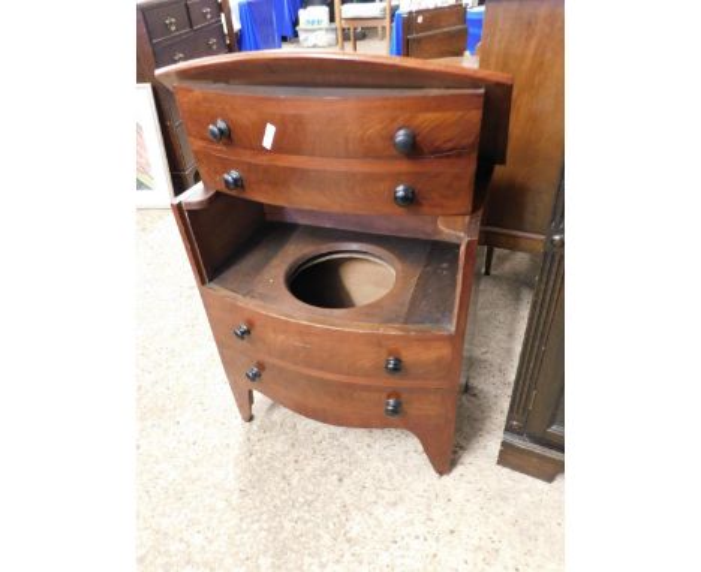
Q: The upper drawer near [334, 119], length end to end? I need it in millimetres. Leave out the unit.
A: 532
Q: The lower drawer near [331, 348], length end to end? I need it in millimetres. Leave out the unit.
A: 536
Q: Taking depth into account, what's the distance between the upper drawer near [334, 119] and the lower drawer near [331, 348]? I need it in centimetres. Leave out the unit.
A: 49.0
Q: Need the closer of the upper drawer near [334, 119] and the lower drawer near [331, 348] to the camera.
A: upper drawer
